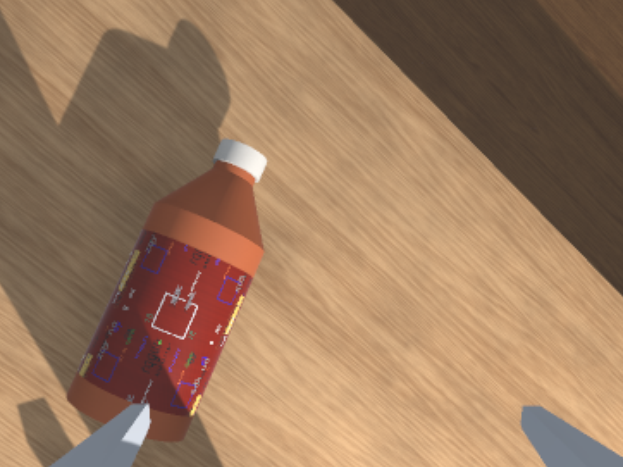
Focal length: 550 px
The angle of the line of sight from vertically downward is 16 degrees.
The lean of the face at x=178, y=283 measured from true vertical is 81 degrees.
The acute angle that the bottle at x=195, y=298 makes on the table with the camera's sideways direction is 67 degrees.
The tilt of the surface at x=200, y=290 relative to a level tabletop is 12 degrees.
